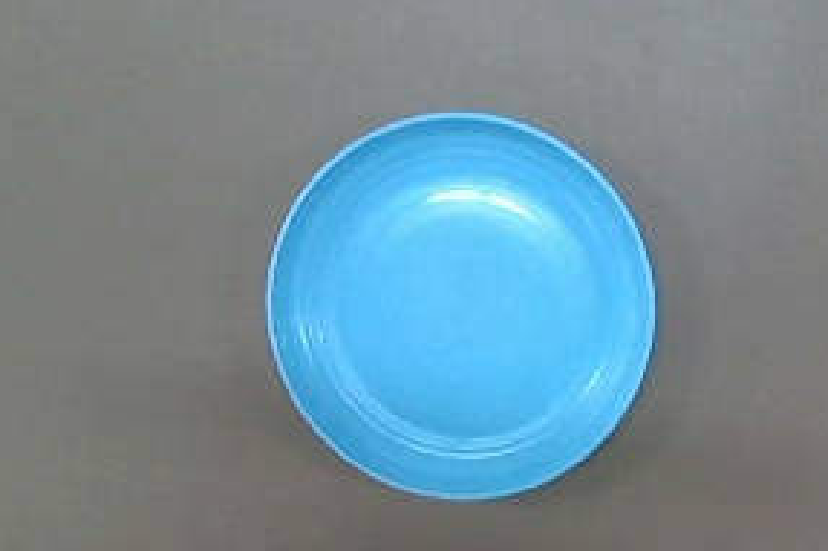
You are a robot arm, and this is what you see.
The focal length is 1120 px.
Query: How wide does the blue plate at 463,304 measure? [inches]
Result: roughly 7.7 in
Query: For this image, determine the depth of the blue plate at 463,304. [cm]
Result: roughly 58.4 cm
